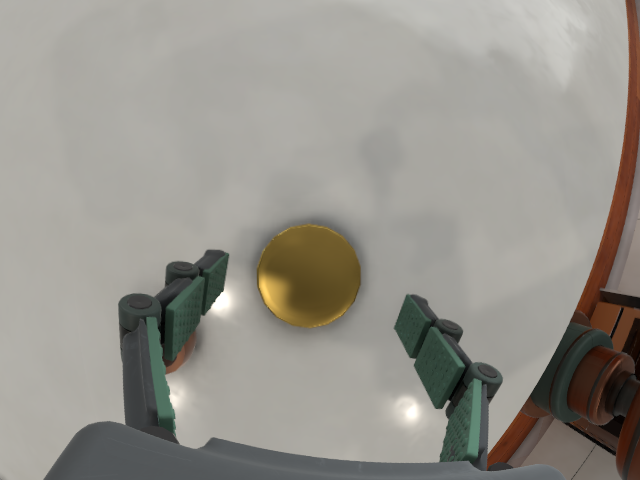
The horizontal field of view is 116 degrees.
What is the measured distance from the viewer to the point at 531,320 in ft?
0.823

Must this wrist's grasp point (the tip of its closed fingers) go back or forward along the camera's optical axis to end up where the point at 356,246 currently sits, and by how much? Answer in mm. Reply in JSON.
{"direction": "forward", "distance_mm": 66}

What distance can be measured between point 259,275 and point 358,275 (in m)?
0.069

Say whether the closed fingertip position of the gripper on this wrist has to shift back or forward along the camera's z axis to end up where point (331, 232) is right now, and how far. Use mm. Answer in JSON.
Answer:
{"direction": "forward", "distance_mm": 50}

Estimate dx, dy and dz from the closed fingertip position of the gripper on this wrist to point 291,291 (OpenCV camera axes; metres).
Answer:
(-0.017, 0.001, 0.047)

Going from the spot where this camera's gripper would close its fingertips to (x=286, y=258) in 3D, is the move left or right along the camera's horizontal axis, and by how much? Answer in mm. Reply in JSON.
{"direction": "left", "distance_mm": 20}

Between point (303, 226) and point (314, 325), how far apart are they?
70mm

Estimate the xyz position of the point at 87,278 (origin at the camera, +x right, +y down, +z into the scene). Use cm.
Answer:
(-19.3, 3.2, 21.2)

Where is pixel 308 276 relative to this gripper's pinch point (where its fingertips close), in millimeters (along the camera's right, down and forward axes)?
(-5, -9, 48)

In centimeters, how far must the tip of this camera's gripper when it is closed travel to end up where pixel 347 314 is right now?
7.3

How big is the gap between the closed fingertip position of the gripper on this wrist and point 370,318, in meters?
0.083

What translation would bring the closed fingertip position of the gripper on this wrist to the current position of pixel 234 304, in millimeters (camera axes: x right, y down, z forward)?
(-61, 14, 57)

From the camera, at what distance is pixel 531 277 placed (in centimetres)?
25.0

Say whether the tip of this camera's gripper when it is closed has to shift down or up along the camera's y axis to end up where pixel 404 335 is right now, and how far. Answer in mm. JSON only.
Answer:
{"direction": "down", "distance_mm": 19}

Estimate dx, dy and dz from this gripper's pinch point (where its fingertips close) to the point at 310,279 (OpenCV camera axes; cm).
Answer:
(-0.4, -0.7, 4.8)

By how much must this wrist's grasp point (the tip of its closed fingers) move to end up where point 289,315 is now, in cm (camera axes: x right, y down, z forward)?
(-1.9, 1.8, 4.7)

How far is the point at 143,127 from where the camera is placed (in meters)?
0.216

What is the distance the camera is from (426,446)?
0.792 ft

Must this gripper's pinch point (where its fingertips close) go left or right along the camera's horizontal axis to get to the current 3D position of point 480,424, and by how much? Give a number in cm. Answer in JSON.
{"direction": "right", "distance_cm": 5.2}

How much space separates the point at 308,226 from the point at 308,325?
6.9 centimetres
